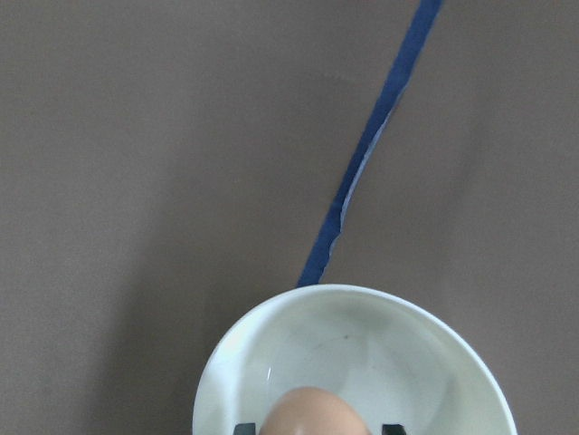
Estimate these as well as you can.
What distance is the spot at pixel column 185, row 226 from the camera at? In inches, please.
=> Close to 8.8 inches.
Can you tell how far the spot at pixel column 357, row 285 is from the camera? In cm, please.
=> Depth: 20.1 centimetres.
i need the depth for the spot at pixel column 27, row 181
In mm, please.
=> I'd say 248 millimetres.
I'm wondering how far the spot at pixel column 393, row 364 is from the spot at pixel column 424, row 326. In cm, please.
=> ~2.5 centimetres
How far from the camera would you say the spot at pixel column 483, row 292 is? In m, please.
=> 0.187 metres, roughly.
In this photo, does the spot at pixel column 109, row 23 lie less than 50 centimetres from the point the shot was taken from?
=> yes
